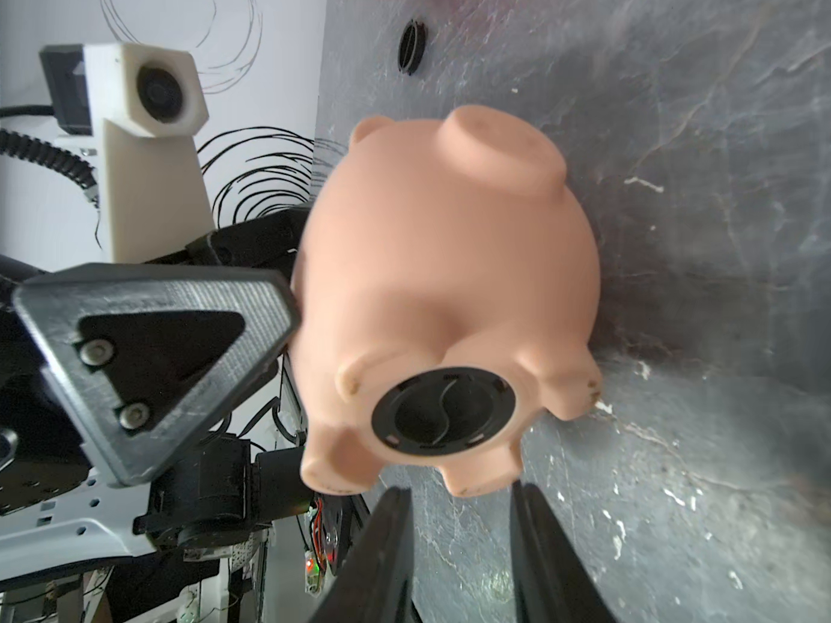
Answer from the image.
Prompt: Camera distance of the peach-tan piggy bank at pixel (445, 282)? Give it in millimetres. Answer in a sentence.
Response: The peach-tan piggy bank at pixel (445, 282) sits 99 millimetres from the camera.

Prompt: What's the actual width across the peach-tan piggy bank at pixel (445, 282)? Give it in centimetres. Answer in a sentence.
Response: The peach-tan piggy bank at pixel (445, 282) is roughly 8.5 centimetres across.

